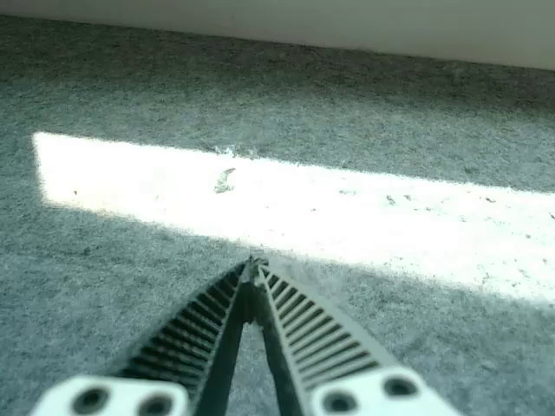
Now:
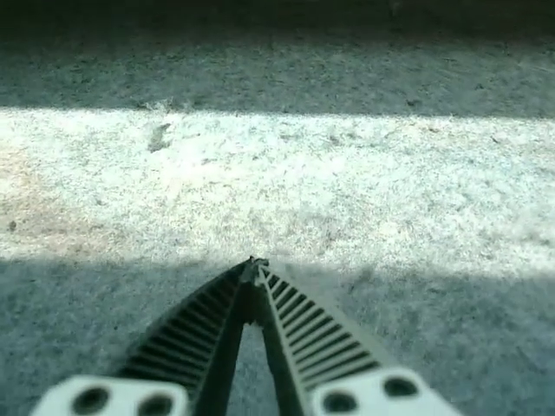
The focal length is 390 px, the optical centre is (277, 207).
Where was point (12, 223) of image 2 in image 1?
[87, 248]
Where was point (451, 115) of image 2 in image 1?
[509, 187]
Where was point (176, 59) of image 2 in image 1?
[245, 106]
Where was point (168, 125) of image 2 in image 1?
[233, 169]
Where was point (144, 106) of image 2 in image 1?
[213, 148]
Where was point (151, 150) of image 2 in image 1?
[216, 191]
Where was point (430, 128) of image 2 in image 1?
[487, 198]
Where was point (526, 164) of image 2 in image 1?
out of view
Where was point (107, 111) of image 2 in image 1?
[178, 150]
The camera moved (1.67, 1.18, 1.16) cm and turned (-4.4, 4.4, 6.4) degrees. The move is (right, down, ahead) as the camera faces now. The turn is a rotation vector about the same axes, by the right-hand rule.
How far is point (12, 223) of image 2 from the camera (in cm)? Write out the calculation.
Same point in image 1: (87, 248)
Lens distortion: small
Corrected for the turn = (87, 248) rotated by (4.4, -4.4, -6.4) degrees = (54, 242)
Disparity in x = 54 - 12 = 42 px
Pixels from centre = 54 - 277 = -223 px
Depth = (focal length × move right - pixels from centre × move ahead) / disparity = (390 × 1.67 - (-223) × 1.16) / 42 = (651.3 - (-258.68)) / 42 = 909.98 / 42 = 21.7 cm
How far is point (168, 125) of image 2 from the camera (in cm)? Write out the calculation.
Same point in image 1: (233, 169)
Lens distortion: small
Corrected for the turn = (233, 169) rotated by (4.4, -4.4, -6.4) degrees = (196, 145)
Disparity in x = 196 - 168 = 28 px
Pixels from centre = 196 - 277 = -81 px
Depth = (focal length × move right - pixels from centre × move ahead) / disparity = (390 × 1.67 - (-81) × 1.16) / 28 = (651.3 - (-93.96)) / 28 = 745.26 / 28 = 26.6 cm
